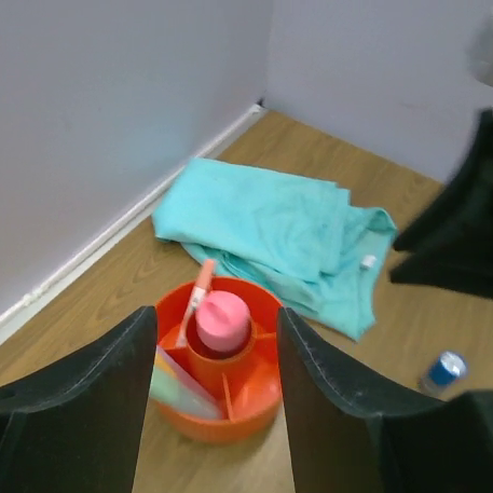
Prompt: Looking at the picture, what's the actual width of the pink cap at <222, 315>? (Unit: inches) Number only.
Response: 1.6

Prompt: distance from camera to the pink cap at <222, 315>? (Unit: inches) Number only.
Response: 13.1

